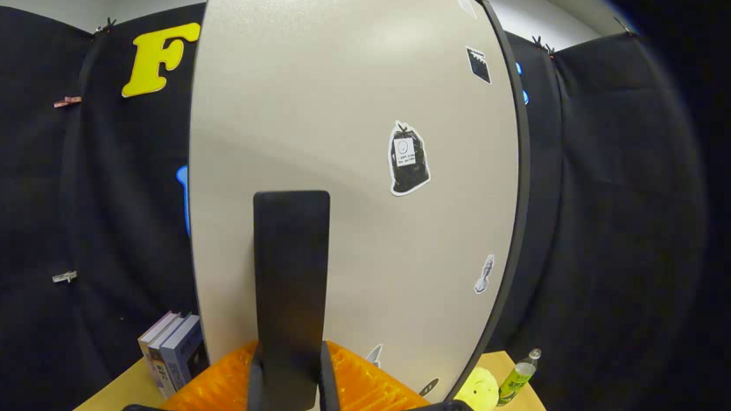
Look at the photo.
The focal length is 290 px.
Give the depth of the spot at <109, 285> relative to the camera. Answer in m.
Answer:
about 0.634 meters
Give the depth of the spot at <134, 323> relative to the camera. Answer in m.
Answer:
about 0.672 meters
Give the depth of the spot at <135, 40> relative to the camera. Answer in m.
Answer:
about 0.599 meters
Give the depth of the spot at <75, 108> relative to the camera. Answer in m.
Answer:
about 0.548 meters
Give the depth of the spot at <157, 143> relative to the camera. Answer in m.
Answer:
about 0.666 meters
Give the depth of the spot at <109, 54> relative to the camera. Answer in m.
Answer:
about 0.579 meters
